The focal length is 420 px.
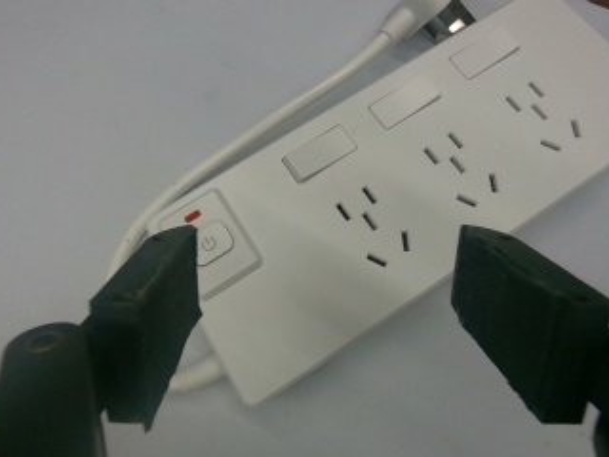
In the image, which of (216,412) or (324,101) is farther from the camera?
(324,101)

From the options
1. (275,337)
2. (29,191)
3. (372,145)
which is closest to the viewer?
(275,337)

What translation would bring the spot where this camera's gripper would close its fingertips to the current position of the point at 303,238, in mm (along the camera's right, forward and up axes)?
(-5, 50, 2)

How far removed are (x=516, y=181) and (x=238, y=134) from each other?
4.96 inches

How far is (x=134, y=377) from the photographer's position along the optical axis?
0.223 ft

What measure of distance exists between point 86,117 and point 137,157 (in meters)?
0.038

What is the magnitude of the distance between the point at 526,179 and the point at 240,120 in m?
0.131

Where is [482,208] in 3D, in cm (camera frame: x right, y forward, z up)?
(7.0, 16.5, 0.8)

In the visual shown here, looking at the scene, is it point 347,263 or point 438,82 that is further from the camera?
point 438,82

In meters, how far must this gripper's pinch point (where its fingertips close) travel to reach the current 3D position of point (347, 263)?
0.049

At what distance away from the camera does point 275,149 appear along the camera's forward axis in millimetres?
174

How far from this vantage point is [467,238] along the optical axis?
9.6cm

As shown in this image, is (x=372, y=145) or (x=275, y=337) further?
(x=372, y=145)

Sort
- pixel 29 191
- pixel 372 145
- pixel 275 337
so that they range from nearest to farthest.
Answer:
pixel 275 337 → pixel 372 145 → pixel 29 191

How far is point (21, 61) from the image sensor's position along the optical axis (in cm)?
22.0

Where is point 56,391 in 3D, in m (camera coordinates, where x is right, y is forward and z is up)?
(-0.033, 0.054, -0.022)

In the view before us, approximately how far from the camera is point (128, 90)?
0.213 meters

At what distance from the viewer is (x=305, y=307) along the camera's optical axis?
155mm

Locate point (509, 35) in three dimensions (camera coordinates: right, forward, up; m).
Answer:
(0.090, 0.185, 0.086)

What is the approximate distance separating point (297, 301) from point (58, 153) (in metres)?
0.146

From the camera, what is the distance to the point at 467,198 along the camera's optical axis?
16.6 centimetres

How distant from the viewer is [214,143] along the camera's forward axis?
20.3 centimetres

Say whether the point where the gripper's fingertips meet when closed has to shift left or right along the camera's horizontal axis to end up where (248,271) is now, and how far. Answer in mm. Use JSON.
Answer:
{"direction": "left", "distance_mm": 26}

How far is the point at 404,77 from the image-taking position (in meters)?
0.182

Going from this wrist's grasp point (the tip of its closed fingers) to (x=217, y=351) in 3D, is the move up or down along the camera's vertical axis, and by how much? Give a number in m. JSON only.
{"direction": "down", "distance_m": 0.039}

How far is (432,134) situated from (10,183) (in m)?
0.202

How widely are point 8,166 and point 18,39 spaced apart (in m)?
0.079
